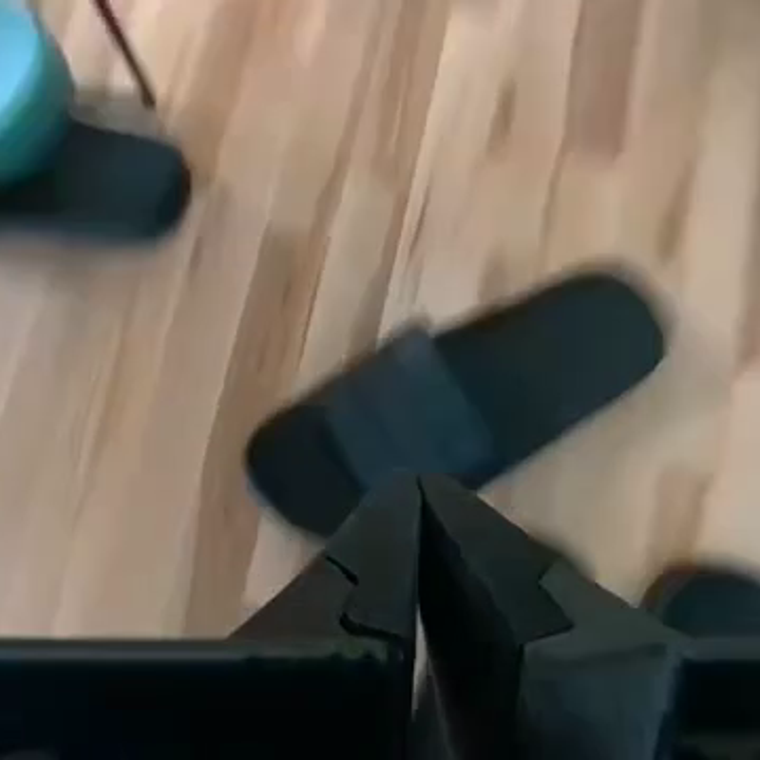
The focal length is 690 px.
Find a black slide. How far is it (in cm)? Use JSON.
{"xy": [450, 404], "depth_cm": 36.2}
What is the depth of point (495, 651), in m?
0.065
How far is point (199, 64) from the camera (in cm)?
46.9
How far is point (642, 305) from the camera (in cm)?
39.7
